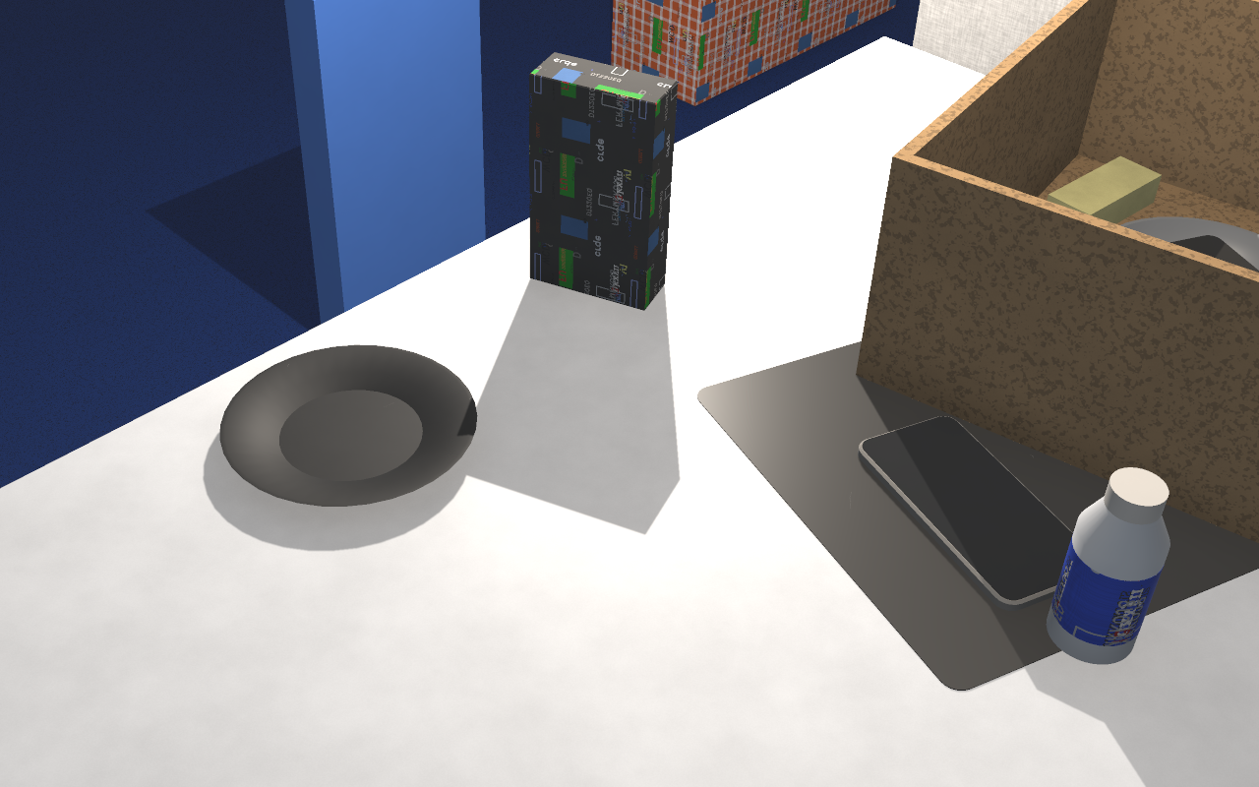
<question>Based on this photo, what's the distance between the plate seen at [348, 425] and the box seen at [600, 178]?</question>
<answer>roughly 24.2 centimeters</answer>
<question>Based on this photo, what's the distance between the surface at [1238, 130] and the bottle seen at [1111, 570]?</question>
<answer>roughly 55.4 centimeters</answer>
<question>Based on this photo, what's the distance between the surface at [136, 49] and the block seen at [1110, 191]?</question>
<answer>roughly 241.4 centimeters</answer>
